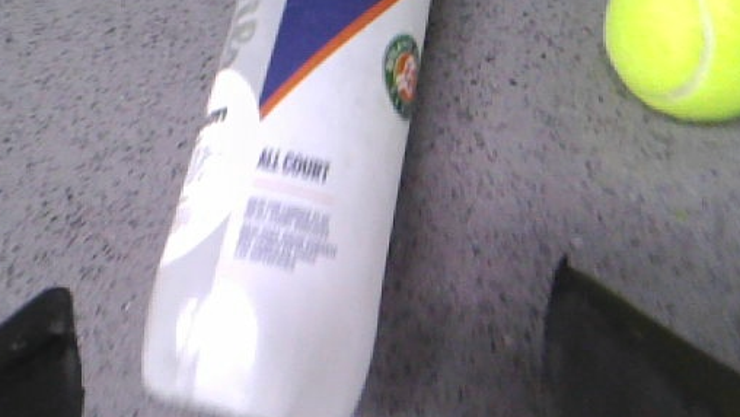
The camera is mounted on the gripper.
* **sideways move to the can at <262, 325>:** 0.014 m to the left
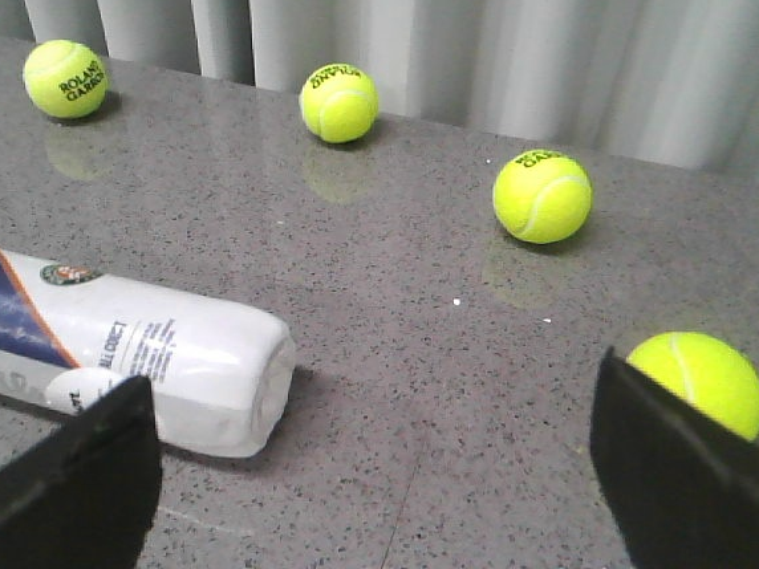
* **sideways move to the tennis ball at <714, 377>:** 0.162 m to the right
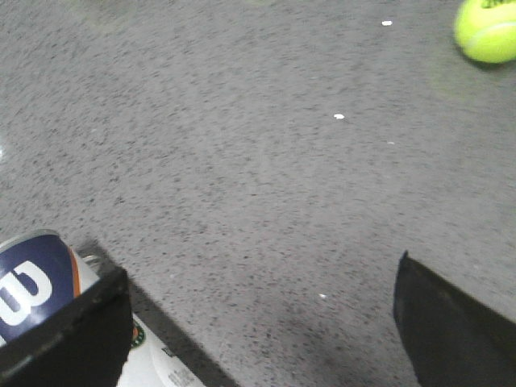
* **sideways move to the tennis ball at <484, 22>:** 0.184 m to the right
